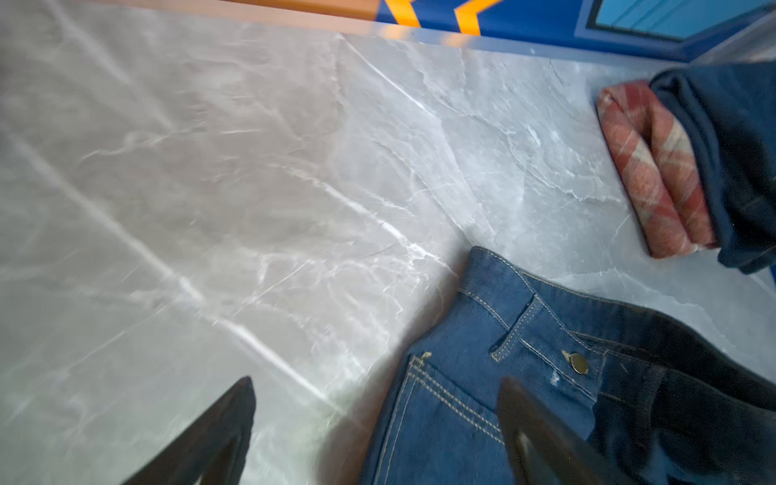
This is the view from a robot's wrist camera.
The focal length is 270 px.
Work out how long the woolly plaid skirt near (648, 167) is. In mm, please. Around 193 mm, longest side.
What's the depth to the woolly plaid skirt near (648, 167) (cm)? 31.2 cm.
